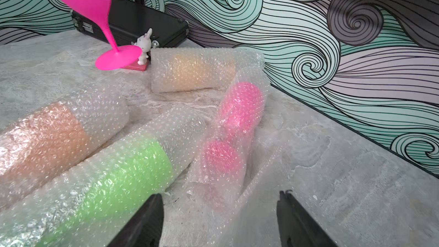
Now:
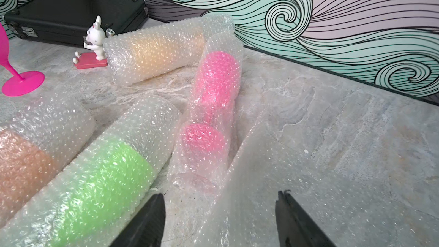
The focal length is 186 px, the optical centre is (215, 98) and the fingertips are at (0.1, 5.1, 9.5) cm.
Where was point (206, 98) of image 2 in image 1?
[231, 121]
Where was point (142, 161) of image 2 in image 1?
[168, 162]
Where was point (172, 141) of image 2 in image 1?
[195, 152]
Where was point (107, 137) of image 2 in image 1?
[143, 133]
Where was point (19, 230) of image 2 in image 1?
[60, 193]
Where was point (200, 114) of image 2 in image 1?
[224, 134]
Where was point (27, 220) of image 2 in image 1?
[67, 186]
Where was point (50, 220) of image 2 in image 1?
[86, 192]
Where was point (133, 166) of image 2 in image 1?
[160, 165]
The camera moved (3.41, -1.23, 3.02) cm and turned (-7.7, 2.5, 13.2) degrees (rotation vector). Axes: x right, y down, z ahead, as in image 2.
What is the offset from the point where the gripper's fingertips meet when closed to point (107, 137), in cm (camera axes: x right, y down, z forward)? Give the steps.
In image 1: (143, 133)
Lens distortion: small
Corrected for the turn = (143, 133) rotated by (7.7, -2.5, -13.2) degrees = (142, 124)
Shift in x = 142 - 107 = 35 px
Pixels from centre = 142 - 215 = -73 px
Depth = (focal length * move right - pixels from centre * move ahead) / shift = (186 * 3.41 - (-73) * 3.02) / 35 = (634.26 - (-220.46)) / 35 = 854.72 / 35 = 24.4 cm
Right of the camera ≈ -14.3 cm
Down from the camera ≈ 4.8 cm
From the fingertips = (right, down, depth) - fingertips = (-14.3, 4.8, 24.4) - (0.1, 5.1, 9.5) = (-14.4, -0.3, 14.9) cm
Between the fingers? no
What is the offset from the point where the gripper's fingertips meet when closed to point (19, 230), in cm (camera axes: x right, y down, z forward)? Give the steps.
In image 1: (60, 193)
Lens distortion: small
Corrected for the turn = (60, 193) rotated by (7.7, -2.5, -13.2) degrees = (80, 198)
Shift in x = 80 - 19 = 61 px
Pixels from centre = 80 - 215 = -135 px
Depth = (focal length * move right - pixels from centre * move ahead) / shift = (186 * 3.41 - (-135) * 3.02) / 61 = (634.26 - (-407.7)) / 61 = 1041.96 / 61 = 17.1 cm
Right of the camera ≈ -18.1 cm
Down from the camera ≈ 11.4 cm
From the fingertips = (right, down, depth) - fingertips = (-18.1, 11.4, 17.1) - (0.1, 5.1, 9.5) = (-18.2, 6.3, 7.6) cm
Between the fingers? no
